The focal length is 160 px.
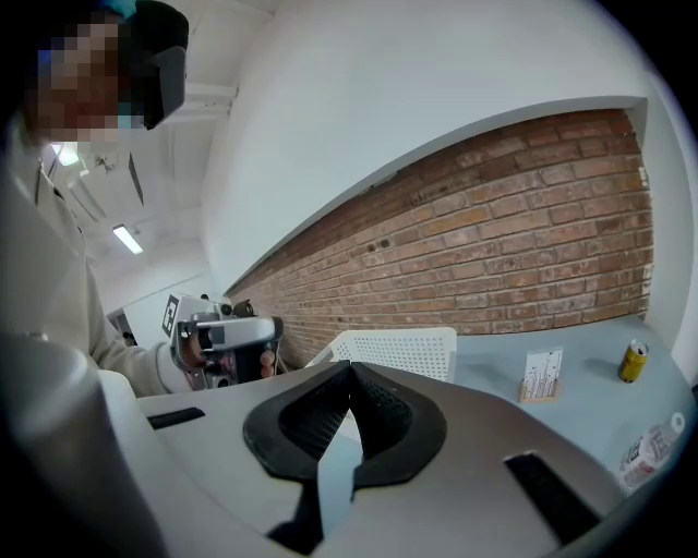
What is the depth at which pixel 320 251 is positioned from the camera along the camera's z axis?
90.8cm

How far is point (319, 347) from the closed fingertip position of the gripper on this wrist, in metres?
1.346

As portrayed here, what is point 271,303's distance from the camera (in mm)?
1663

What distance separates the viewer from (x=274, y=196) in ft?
2.541

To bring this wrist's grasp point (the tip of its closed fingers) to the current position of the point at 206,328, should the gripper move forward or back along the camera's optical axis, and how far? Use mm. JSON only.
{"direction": "forward", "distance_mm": 46}

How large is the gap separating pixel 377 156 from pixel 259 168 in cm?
76.2

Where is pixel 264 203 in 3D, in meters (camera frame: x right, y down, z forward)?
(-0.497, -0.452, 0.853)

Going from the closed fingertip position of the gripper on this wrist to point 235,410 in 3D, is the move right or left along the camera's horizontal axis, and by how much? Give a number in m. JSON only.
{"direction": "left", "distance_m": 0.037}

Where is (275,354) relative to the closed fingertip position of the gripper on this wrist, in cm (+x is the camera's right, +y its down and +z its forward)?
(-8.8, 4.4, 8.5)

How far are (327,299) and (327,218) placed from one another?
1.592 feet

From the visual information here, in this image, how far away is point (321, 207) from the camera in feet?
2.026

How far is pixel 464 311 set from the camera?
21.17 inches

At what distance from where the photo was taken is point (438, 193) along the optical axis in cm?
46.7

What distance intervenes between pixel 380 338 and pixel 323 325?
76.1 centimetres

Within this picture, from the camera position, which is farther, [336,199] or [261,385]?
[336,199]

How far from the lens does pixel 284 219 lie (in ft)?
2.588

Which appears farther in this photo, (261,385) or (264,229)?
(264,229)

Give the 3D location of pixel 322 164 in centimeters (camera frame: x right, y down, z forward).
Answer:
(-10.1, -43.6, 53.9)

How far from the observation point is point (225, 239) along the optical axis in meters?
1.575

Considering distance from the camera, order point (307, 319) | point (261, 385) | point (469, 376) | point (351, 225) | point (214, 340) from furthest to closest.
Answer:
point (307, 319), point (351, 225), point (469, 376), point (214, 340), point (261, 385)

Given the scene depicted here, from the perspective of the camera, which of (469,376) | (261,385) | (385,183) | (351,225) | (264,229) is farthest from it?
(264,229)

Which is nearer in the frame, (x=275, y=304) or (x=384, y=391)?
(x=384, y=391)

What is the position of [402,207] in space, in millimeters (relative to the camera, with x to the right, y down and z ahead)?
(197, -266, 559)

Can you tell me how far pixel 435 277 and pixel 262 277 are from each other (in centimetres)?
157.6

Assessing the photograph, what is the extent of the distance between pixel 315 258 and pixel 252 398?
927mm

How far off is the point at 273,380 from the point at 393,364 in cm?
47.0

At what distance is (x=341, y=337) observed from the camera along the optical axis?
524mm
